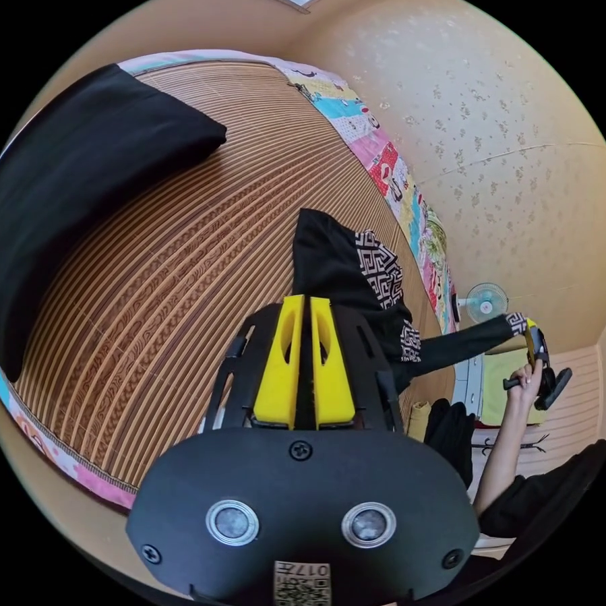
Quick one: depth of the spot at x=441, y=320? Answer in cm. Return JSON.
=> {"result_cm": 99.8}
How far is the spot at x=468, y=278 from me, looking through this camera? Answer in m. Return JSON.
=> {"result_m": 1.362}
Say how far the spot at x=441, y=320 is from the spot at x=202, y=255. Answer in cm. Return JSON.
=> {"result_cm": 127.3}
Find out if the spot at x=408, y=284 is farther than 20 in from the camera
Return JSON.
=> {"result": true}
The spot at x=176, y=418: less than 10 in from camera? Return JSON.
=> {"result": true}
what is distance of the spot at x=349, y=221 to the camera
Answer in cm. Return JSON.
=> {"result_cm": 42.0}
